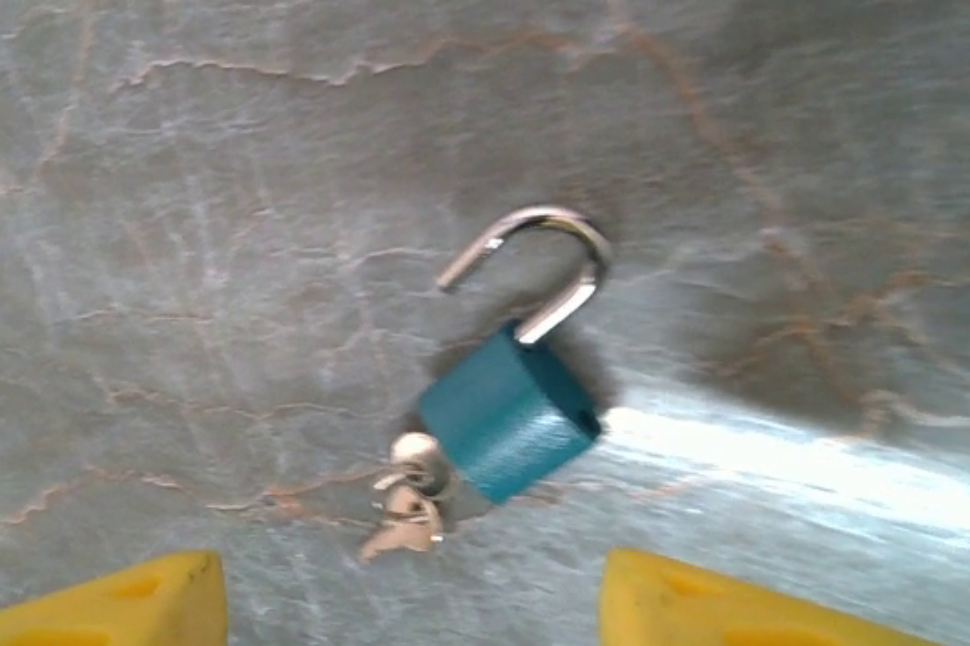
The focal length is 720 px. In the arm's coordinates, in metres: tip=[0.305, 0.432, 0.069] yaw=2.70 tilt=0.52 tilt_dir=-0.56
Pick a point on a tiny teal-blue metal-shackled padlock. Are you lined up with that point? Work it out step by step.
Tiny teal-blue metal-shackled padlock: at (509, 413)
Spot straight below the gripper: (509, 460)
Offset right in the image ~ -0.001 m
Offset up in the image ~ 0.009 m
Image right, in the arm's axes = (cos(yaw), sin(yaw)) = (cos(2.70), sin(2.70)) = (-0.904, 0.427)
Image up, in the arm's axes = (-sin(yaw), cos(yaw)) = (-0.427, -0.904)
Move = offset right * image right + offset up * image up = -0.001 * (-0.904, 0.427) + 0.009 * (-0.427, -0.904) = (-0.003, -0.009) m
Target = tip + move = (0.305, 0.432) + (-0.003, -0.009) = (0.302, 0.423) m
Length of the move = sqrt((-0.003)**2 + (-0.009)**2) = 0.009 m
Lined up (within 0.02 m)? 0.009 < 0.02, so yes
